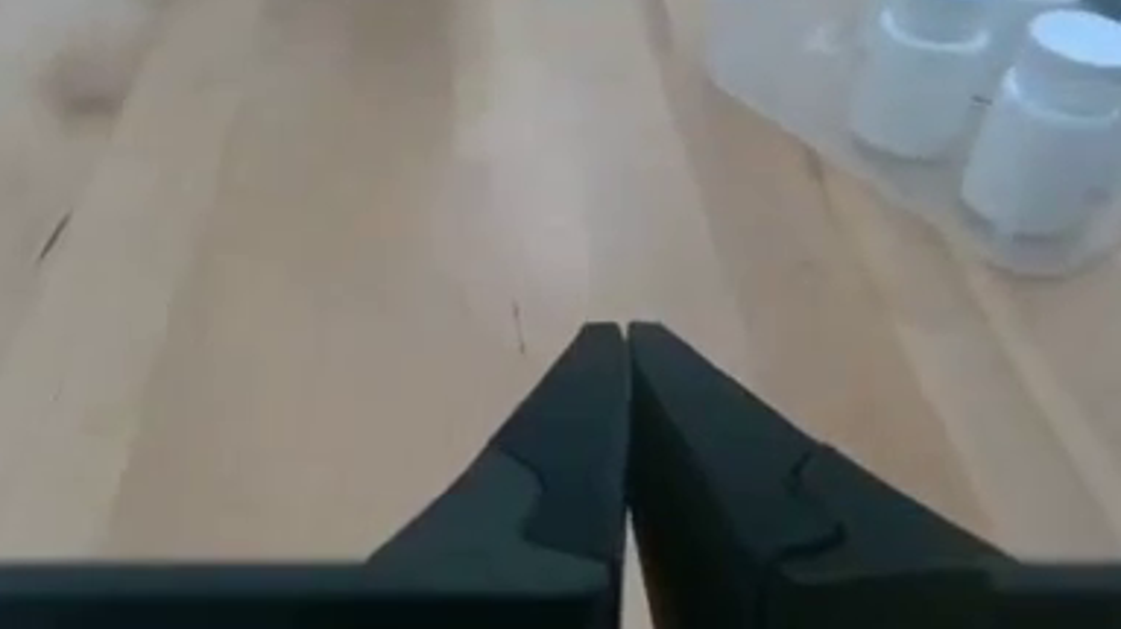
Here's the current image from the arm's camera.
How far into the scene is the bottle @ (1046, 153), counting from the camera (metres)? roughly 0.321 m
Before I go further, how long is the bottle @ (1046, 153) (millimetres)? roughly 78 mm
